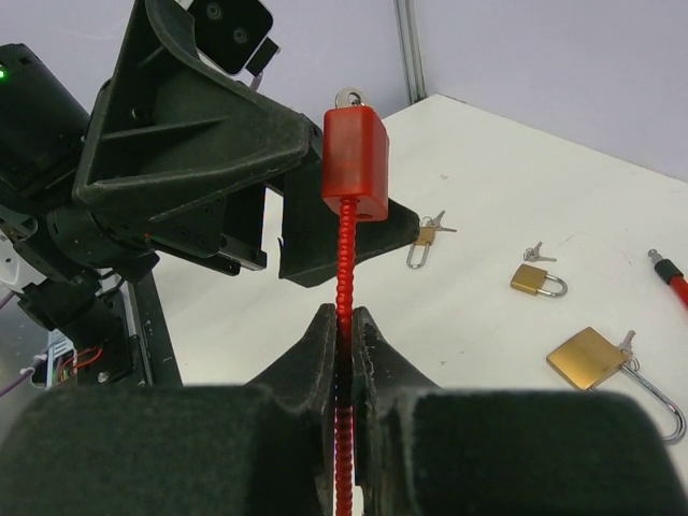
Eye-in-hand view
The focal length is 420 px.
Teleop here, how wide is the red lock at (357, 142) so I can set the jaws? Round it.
Around 2 cm
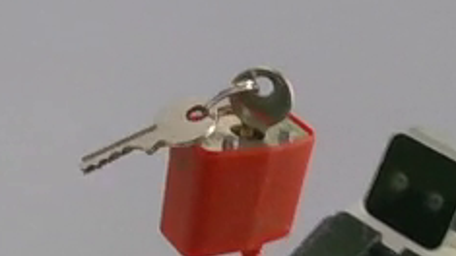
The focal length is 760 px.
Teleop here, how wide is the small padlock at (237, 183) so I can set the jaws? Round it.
Around 3 cm
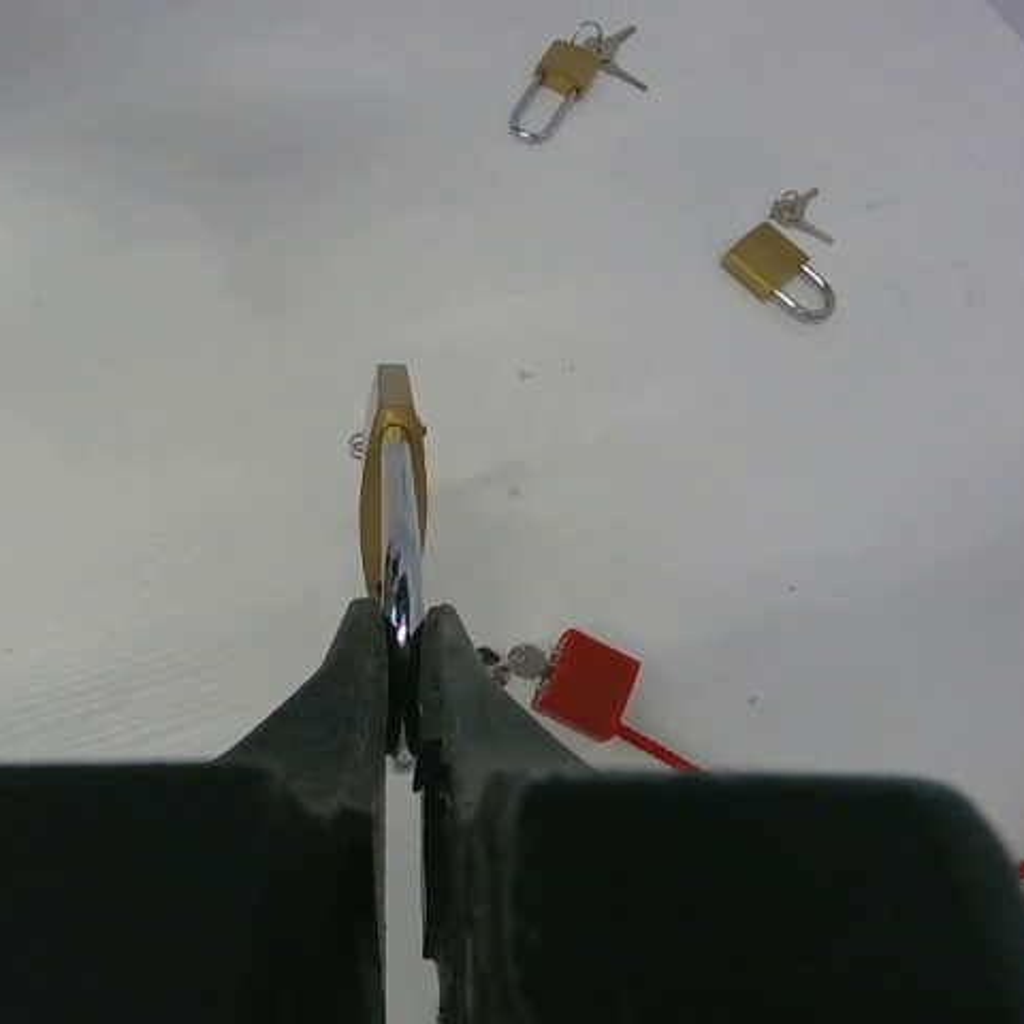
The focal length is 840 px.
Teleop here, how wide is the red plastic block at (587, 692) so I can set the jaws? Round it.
Around 3 cm
